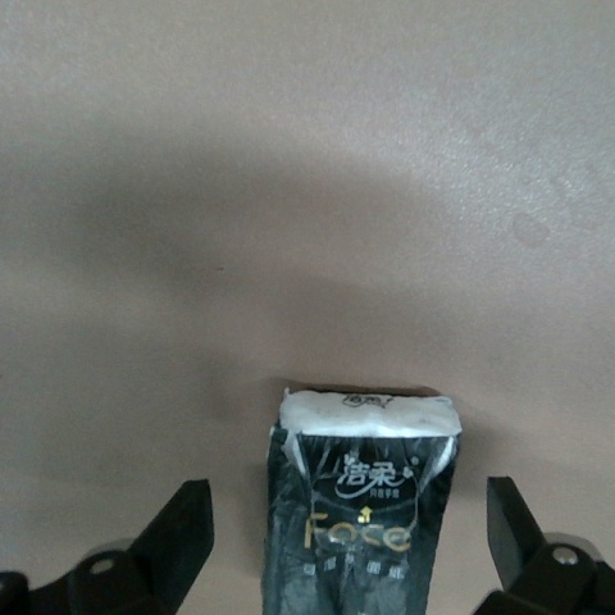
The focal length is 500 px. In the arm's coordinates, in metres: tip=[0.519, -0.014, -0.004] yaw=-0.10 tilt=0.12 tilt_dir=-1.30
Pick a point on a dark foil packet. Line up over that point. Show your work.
Dark foil packet: at (360, 513)
Spot straight below the gripper: (349, 490)
Offset right in the image ≈ 0.004 m
Offset up in the image ≈ 0.009 m, ignoring height (the point only appears below the landing spot because of the viewpoint)
Image right, in the arm's axes = (cos(yaw), sin(yaw)) = (cos(-0.10), sin(-0.10)) = (0.995, -0.100)
Image up, in the arm's axes = (-sin(yaw), cos(yaw)) = (0.100, 0.995)
Move = offset right * image right + offset up * image up = 0.004 * (0.995, -0.100) + 0.009 * (0.100, 0.995) = (0.005, 0.009) m
Target = tip + move = (0.519, -0.014) + (0.005, 0.009) = (0.524, -0.005) m
Distance to move = sqrt(0.005^2 + 0.009^2) = 0.010 m
Already lined up (within 0.02 m)? 0.010 < 0.02, so yes
